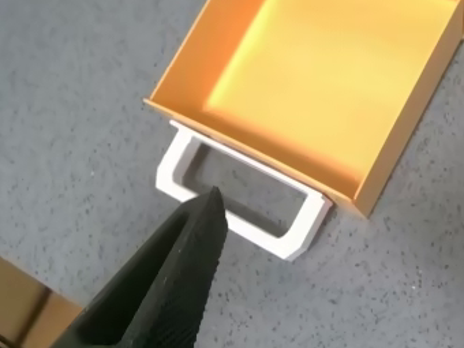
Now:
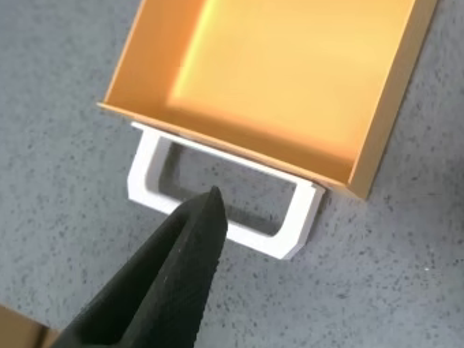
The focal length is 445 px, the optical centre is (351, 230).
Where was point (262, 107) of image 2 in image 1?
[287, 123]
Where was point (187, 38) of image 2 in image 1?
[229, 55]
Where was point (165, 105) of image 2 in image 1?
[202, 109]
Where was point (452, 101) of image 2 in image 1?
[456, 141]
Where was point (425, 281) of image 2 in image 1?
[410, 298]
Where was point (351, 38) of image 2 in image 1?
[374, 75]
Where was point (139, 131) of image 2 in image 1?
[174, 129]
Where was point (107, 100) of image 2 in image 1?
[152, 97]
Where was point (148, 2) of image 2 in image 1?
[202, 19]
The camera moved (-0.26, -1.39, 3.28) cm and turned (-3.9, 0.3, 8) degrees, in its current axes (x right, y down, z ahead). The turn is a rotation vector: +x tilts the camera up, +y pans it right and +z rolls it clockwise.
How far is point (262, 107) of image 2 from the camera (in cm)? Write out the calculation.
In image 1: (287, 123)
Lens distortion: small
Corrected for the turn = (287, 123) rotated by (3.9, -0.3, -8) degrees = (267, 101)
Disparity in y = 101 - 107 = -6 px, too small to triangulate
Depth: about 35.2 cm
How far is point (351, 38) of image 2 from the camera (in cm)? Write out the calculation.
In image 1: (374, 75)
Lens distortion: small
Corrected for the turn = (374, 75) rotated by (3.9, -0.3, -8) degrees = (348, 39)
Disparity in x = 348 - 351 = -3 px, too small to triangulate
Depth: about 34.0 cm
